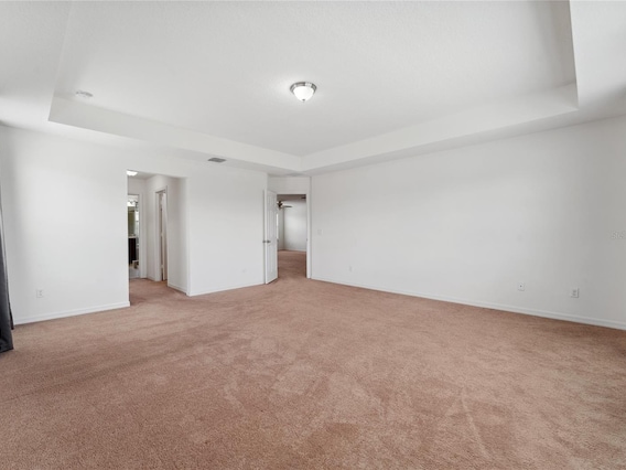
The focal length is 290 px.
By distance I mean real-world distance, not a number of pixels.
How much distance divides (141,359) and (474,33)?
13.4 feet

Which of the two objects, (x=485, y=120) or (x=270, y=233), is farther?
(x=270, y=233)

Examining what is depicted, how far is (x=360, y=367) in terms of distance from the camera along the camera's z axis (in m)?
2.66

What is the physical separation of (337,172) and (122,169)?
422 cm

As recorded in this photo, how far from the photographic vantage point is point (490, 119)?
13.0ft

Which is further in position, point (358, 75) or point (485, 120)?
point (485, 120)

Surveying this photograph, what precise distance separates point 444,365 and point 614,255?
2.88m

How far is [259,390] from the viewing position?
2.25m

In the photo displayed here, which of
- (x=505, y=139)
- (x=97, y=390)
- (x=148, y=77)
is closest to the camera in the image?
(x=97, y=390)

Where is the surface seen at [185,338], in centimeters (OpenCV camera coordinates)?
(-146, 118, 326)

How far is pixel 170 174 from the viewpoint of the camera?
16.8 ft

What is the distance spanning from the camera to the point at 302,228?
50.5ft

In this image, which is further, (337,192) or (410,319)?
(337,192)

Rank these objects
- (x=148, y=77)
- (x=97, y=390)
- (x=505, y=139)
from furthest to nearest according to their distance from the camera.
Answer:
(x=505, y=139) > (x=148, y=77) > (x=97, y=390)

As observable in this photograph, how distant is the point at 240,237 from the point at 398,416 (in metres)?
4.88

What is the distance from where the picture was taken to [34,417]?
1841 millimetres

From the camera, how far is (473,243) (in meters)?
4.84

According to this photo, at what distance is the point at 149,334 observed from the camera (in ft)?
11.0

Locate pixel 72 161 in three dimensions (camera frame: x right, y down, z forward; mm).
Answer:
(-3482, -1058, 4039)

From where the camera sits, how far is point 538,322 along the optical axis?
13.1 feet

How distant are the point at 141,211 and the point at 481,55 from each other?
743 cm

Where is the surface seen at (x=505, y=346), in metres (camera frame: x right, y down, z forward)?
(2.01, 1.17, 3.19)

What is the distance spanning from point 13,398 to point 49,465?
98 cm
